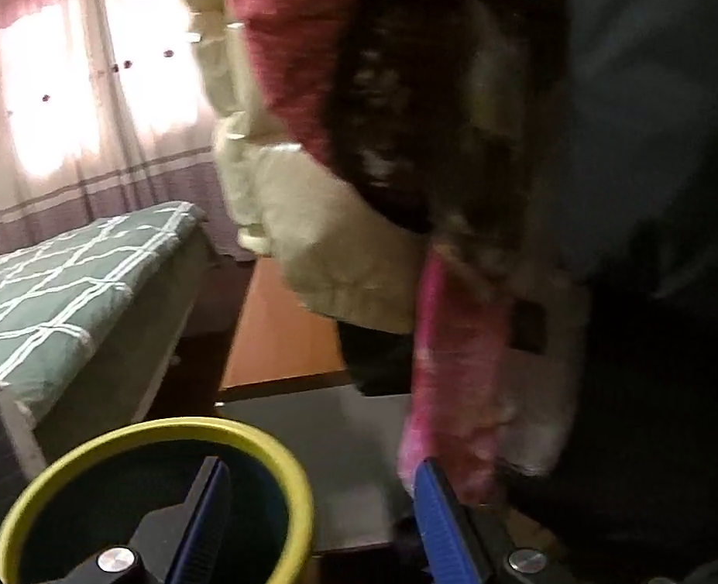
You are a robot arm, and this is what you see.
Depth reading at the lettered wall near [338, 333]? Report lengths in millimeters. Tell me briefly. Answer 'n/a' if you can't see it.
n/a
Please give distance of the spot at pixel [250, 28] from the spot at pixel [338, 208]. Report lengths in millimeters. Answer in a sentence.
The straight-line distance between the spot at pixel [250, 28] and the spot at pixel [338, 208] is 110 millimetres.
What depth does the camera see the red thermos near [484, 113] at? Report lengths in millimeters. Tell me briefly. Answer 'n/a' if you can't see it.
n/a
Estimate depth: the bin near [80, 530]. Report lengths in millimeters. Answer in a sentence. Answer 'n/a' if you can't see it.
The distance between the lens and the bin near [80, 530] is 302 millimetres.
